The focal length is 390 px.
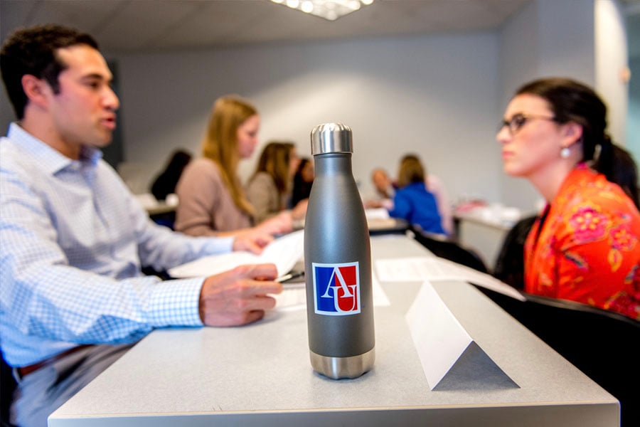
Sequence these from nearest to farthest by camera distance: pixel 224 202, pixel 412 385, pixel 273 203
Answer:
1. pixel 412 385
2. pixel 224 202
3. pixel 273 203

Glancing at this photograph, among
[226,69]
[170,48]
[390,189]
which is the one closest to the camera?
[170,48]

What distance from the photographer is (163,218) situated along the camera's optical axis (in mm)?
2783

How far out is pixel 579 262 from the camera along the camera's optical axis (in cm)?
79

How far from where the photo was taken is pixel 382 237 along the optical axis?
131 cm

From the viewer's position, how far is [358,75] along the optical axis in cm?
91

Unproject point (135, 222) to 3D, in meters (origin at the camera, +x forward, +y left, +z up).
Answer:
(1.19, 0.56, -0.03)

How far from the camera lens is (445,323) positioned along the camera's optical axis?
1.39ft

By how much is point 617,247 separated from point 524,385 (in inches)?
21.9

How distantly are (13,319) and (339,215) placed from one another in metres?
0.58

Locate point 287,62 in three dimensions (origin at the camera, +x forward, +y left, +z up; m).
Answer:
(0.79, 0.07, 0.30)

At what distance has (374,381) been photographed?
0.39 metres

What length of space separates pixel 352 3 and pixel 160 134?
95 cm

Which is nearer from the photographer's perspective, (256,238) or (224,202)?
(256,238)

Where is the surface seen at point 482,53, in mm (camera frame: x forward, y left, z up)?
(918, -380, 375)

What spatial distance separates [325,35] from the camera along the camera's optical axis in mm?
677

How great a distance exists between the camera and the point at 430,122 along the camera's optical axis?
1.39 metres

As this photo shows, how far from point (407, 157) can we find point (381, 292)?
5.97 ft

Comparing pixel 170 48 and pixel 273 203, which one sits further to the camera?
pixel 273 203

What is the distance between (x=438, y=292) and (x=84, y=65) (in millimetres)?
858

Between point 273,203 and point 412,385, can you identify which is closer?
point 412,385

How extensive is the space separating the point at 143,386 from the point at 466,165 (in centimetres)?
194

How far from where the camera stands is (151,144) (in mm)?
1648
